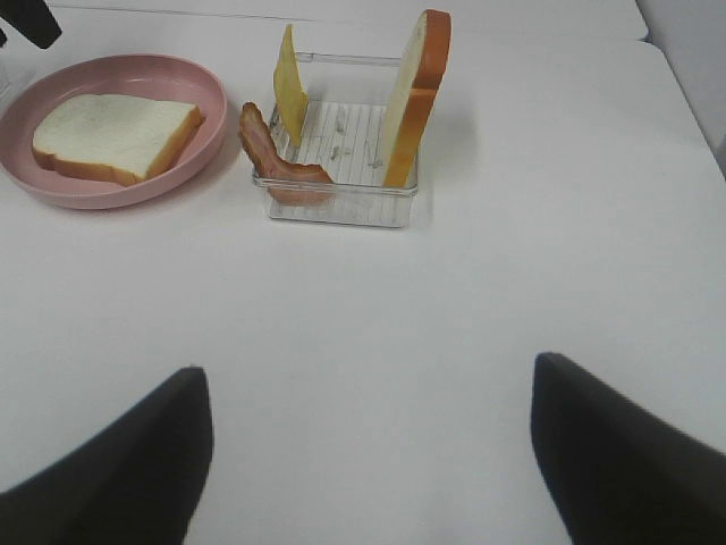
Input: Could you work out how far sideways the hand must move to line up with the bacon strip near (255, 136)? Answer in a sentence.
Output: To be in line with the bacon strip near (255, 136), the fingertips should slide 3.0 in to the left.
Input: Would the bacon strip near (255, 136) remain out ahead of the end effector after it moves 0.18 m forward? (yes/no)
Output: Yes
